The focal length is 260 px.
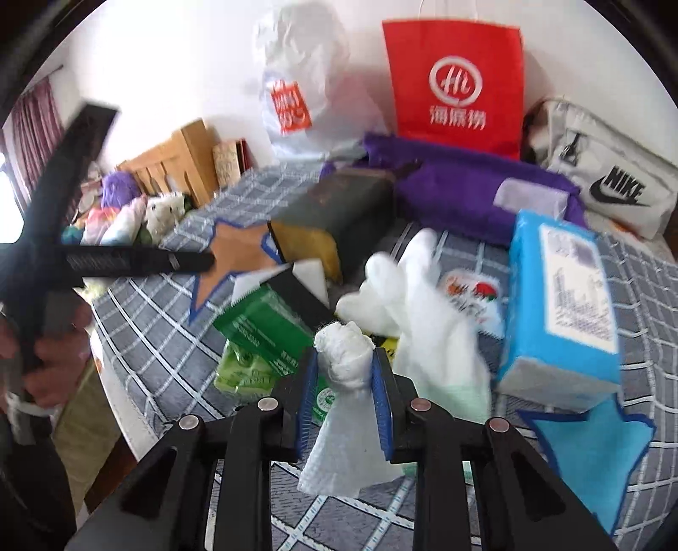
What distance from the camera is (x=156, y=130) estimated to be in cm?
88.3

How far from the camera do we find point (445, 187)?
33.2cm

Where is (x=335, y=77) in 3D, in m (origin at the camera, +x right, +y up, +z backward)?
(-0.015, 0.344, -0.323)

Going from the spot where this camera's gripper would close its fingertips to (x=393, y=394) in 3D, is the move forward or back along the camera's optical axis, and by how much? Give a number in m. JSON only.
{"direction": "back", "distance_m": 0.046}

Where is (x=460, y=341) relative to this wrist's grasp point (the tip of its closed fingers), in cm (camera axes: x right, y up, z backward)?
(6.2, 0.8, -0.1)

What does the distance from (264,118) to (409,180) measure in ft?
1.142

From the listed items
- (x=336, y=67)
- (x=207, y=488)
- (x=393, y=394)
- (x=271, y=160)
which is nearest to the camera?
(x=207, y=488)

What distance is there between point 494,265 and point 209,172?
961mm

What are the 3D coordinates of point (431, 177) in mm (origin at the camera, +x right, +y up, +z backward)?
(130, 167, -353)

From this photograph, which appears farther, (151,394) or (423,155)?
(423,155)

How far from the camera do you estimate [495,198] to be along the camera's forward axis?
301 mm

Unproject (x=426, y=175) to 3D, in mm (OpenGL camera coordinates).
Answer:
(125, 173, -359)

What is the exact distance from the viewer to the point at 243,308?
18.3cm

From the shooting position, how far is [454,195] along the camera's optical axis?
318mm

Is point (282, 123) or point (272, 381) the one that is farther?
point (282, 123)

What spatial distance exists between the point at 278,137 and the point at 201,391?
0.483 m

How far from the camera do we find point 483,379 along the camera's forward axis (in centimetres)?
13.0

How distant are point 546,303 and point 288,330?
0.172 metres

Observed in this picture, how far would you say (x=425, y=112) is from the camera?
359 mm

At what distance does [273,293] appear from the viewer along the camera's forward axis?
196 millimetres

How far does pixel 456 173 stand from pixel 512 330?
30.9cm

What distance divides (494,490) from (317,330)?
0.144 m

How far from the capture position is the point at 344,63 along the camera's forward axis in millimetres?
330

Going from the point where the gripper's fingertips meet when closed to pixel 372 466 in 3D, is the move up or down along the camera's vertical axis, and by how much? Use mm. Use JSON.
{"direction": "down", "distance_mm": 55}

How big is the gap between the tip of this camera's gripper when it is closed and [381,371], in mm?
33

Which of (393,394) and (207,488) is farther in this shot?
(393,394)

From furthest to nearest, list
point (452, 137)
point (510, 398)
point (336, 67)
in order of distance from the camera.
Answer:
1. point (452, 137)
2. point (336, 67)
3. point (510, 398)
